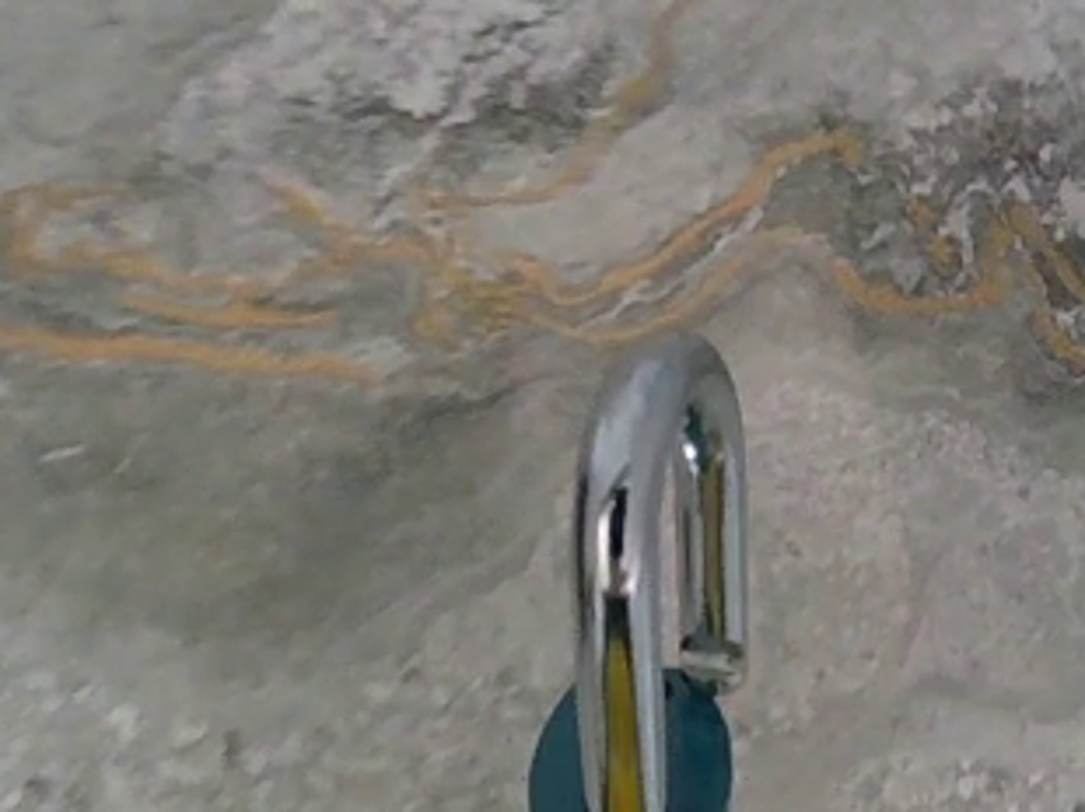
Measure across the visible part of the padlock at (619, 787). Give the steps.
Physical size ≈ 1.1 cm
Opposite edges: (529, 784), (729, 792)
Apparent size = sqrt((729 - 529)^2 + (792 - 784)^2) = 200 px
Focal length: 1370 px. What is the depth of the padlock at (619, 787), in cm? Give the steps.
Depth = focal length * physical size / apparent size = 1370 * 1.1 / 200 = 7.5 cm
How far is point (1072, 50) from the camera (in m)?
0.14
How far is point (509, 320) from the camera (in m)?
0.13
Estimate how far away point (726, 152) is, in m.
0.13
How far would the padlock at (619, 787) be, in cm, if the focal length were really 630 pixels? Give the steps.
Depth = focal length * physical size / apparent size = 630 * 1.1 / 200 = 3.5 cm
